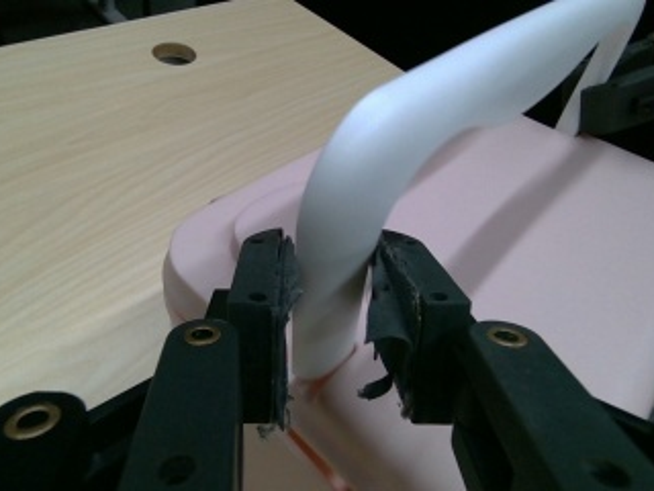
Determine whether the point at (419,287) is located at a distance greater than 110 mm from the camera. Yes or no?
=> no
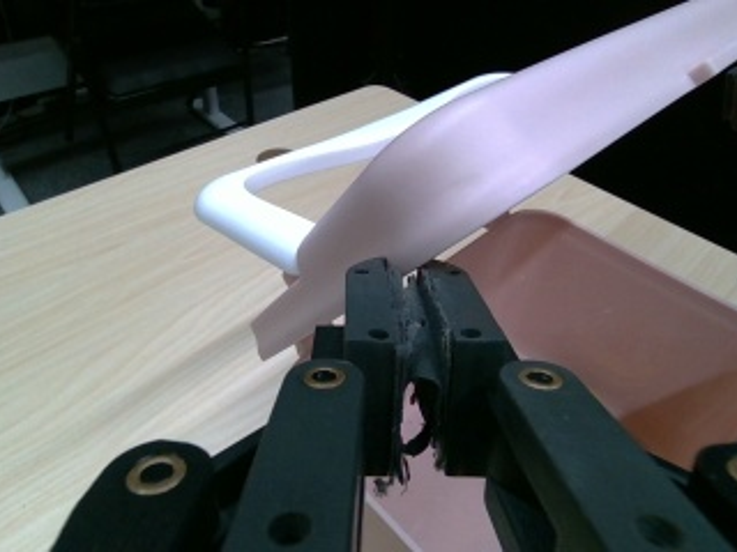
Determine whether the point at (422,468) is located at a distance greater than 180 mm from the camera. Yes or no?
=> yes
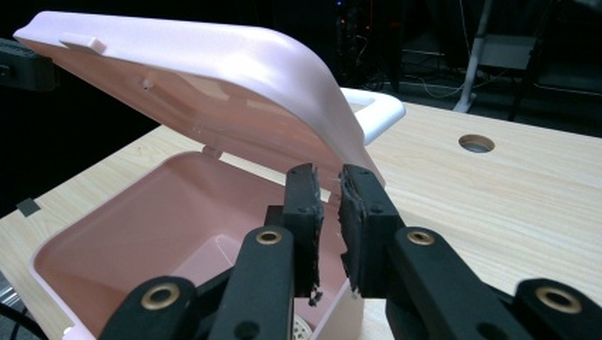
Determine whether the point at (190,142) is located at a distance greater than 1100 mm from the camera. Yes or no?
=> no
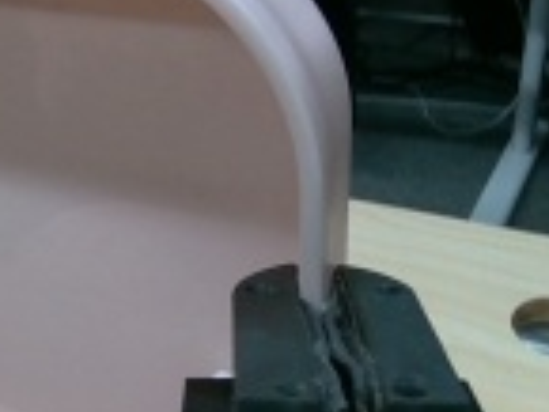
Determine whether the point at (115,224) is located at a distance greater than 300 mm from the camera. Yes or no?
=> no
